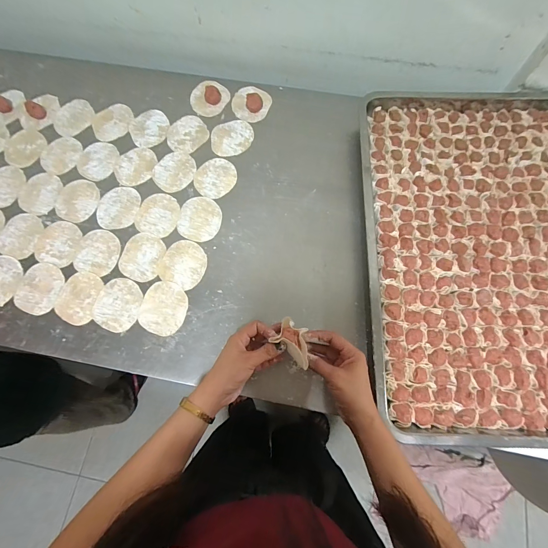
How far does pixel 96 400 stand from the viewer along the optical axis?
0.969m

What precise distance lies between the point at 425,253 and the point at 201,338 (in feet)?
1.258

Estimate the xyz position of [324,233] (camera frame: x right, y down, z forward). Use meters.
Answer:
(0.089, -0.071, 0.553)

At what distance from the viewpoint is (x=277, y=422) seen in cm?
109.9

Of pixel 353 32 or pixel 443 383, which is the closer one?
pixel 443 383

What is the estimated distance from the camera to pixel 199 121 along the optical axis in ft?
2.034

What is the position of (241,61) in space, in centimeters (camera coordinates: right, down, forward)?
(-6.4, -41.8, 61.5)

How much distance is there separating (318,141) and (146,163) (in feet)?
1.090

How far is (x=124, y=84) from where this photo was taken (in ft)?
2.109

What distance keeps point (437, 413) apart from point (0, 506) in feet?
5.266

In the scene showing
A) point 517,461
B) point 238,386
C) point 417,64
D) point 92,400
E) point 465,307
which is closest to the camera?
point 238,386

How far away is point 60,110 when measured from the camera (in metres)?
0.621

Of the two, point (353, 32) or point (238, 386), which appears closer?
point (238, 386)

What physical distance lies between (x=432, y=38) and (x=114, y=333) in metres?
0.752

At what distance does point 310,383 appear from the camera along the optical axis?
0.477 m

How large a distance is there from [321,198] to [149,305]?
0.354 metres

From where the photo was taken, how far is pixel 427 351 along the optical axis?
457mm

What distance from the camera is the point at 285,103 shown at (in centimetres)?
63.4

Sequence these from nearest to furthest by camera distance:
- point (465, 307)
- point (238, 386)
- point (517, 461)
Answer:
1. point (238, 386)
2. point (465, 307)
3. point (517, 461)

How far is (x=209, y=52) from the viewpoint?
2.024 feet

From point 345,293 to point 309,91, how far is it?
1.426 feet

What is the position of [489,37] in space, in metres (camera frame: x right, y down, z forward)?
(0.373, -0.409, 0.541)

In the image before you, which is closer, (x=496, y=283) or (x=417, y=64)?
(x=496, y=283)
